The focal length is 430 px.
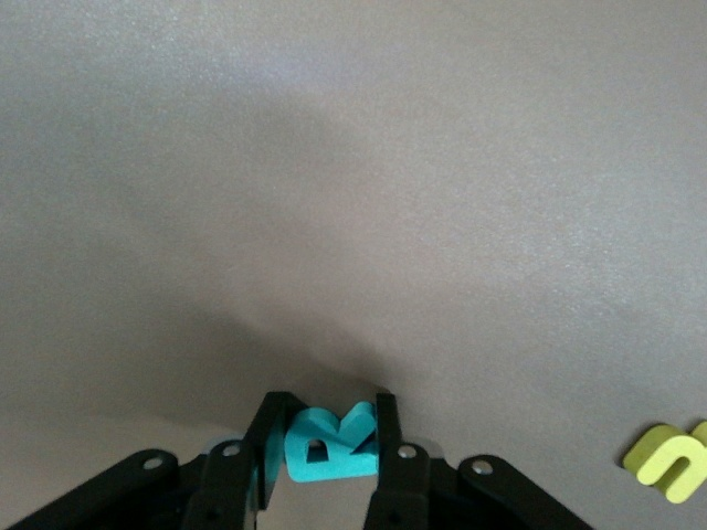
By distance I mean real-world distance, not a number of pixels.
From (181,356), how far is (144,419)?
2.9 centimetres

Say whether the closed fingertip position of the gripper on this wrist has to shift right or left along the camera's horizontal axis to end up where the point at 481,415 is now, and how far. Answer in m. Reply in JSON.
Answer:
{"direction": "right", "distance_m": 0.056}

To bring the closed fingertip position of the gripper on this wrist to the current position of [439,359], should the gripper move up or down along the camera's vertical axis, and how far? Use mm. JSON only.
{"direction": "up", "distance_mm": 30}

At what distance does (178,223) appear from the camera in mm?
142

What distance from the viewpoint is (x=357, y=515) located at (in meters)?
0.166

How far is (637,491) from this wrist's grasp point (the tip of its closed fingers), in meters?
0.123

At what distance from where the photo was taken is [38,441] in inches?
6.18

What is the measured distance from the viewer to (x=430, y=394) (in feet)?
0.512

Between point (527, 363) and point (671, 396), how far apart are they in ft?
0.188

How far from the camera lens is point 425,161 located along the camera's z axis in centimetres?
14.0

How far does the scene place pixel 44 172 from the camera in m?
0.138

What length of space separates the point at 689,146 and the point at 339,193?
117 mm

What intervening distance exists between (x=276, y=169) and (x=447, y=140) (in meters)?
0.056

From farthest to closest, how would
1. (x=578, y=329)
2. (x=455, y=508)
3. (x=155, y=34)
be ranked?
(x=578, y=329), (x=155, y=34), (x=455, y=508)

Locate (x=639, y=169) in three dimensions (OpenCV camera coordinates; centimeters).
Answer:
(9.4, -3.3, 14.1)

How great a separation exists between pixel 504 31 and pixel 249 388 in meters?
0.146

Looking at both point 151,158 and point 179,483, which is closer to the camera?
point 179,483

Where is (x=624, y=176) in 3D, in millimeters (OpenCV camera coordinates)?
(89, -31, 142)

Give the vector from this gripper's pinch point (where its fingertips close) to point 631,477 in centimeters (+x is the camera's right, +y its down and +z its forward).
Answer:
(11.7, 1.9, 0.1)

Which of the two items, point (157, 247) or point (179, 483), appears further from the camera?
point (157, 247)

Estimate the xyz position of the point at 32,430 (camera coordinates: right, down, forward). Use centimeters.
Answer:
(-11.9, 5.9, 15.6)

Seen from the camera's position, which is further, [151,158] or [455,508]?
[151,158]

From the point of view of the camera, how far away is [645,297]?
0.150m

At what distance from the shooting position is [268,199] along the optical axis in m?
0.141

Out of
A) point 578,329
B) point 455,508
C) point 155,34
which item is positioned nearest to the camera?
point 455,508

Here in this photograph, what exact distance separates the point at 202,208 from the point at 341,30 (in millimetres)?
72

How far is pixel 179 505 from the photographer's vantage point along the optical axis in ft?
0.345
